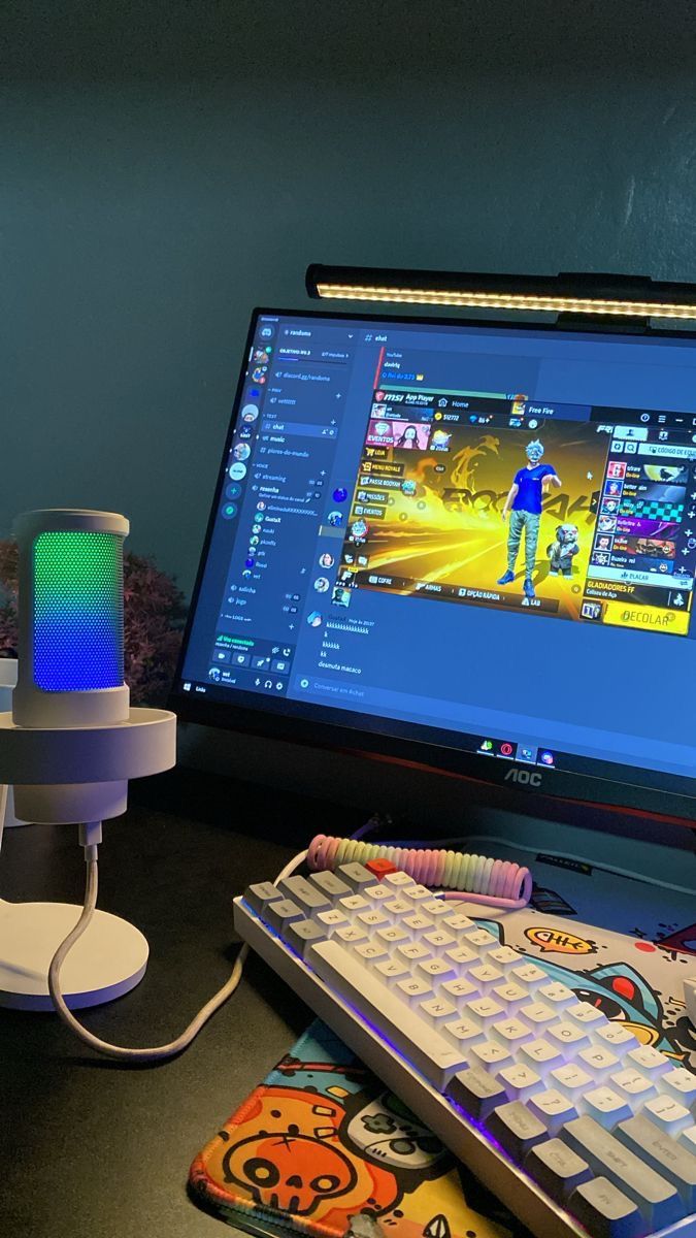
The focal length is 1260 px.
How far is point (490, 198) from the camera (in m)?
0.94
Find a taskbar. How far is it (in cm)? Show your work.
Pixel: (452, 738)
Edge pixels: (177, 682), (683, 775)
Span in the image = sqrt((683 - 177)**2 + (775 - 682)**2) = 514 px
Actual span ~ 32.7 cm
Distance = focal length * actual span / span in the image = 1260 * 32.7 / 514 = 80.2 cm
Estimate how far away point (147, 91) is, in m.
1.06
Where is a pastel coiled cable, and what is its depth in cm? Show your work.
Pixel: (433, 869)
Edge pixels: (309, 844), (530, 889)
Span in the image = sqrt((530 - 309)**2 + (889 - 844)**2) = 226 px
Actual span ~ 13.6 cm
Distance = focal length * actual span / span in the image = 1260 * 13.6 / 226 = 75.8 cm
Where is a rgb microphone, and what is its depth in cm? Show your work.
Pixel: (69, 618)
Edge pixels: (69, 724), (72, 512)
Span in the image = sqrt((72 - 69)**2 + (724 - 512)**2) = 212 px
Actual span ~ 10.3 cm
Distance = focal length * actual span / span in the image = 1260 * 10.3 / 212 = 61.2 cm
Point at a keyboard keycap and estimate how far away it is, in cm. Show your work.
Pixel: (387, 1013)
Edge pixels: (312, 946), (454, 1073)
Span in the image = sqrt((454 - 312)**2 + (1073 - 946)**2) = 191 px
Actual span ~ 8.6 cm
Distance = focal length * actual span / span in the image = 1260 * 8.6 / 191 = 56.7 cm
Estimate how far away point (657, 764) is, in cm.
75.3
